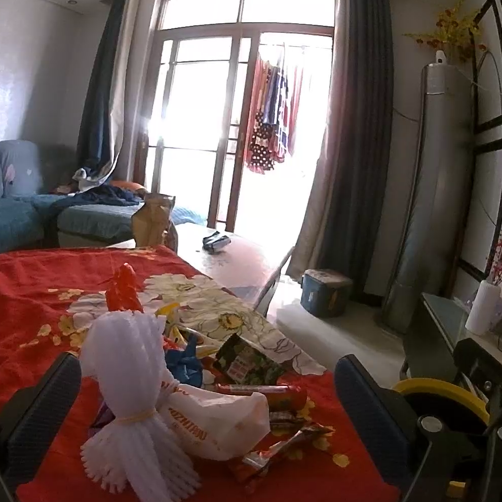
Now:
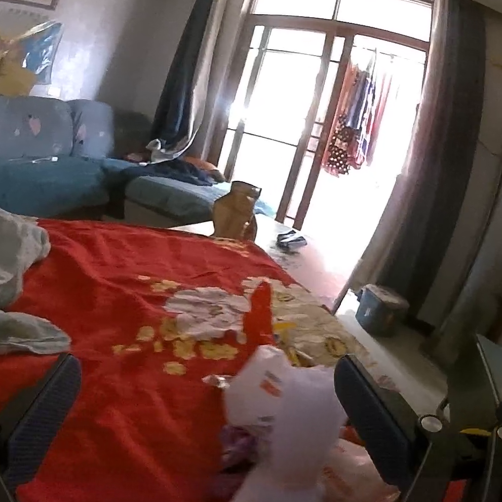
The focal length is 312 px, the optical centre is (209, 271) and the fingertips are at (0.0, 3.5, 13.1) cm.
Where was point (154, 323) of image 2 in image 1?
[52, 322]
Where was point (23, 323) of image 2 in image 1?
out of view
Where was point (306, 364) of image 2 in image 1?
[194, 340]
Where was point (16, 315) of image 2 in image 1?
out of view
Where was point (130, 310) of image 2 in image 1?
[36, 315]
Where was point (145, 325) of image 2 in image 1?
[44, 324]
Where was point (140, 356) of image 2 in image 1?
[40, 349]
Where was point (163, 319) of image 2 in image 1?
[61, 318]
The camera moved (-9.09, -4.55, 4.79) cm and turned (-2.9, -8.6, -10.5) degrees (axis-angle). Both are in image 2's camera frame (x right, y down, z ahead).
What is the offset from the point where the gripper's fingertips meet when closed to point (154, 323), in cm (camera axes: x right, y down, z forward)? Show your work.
Match in image 1: (52, 322)
Lens distortion: too large to triangulate
Depth ≈ 34.9 cm
Right of the camera ≈ -6.3 cm
Down from the camera ≈ 6.0 cm
Offset = (right, down, depth) - fingertips = (-6.3, 6.0, 34.9) - (0.0, 3.5, 13.1) = (-6.3, 2.5, 21.8) cm
Between the fingers? no
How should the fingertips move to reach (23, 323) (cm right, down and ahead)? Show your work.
Match in image 1: out of view, so can't triangulate
Depth ≈ 28.5 cm
Right of the camera ≈ -19.8 cm
Down from the camera ≈ 5.5 cm
Offset = (right, down, depth) - fingertips = (-19.8, 5.5, 28.5) - (0.0, 3.5, 13.1) = (-19.8, 2.0, 15.4) cm
Between the fingers? no
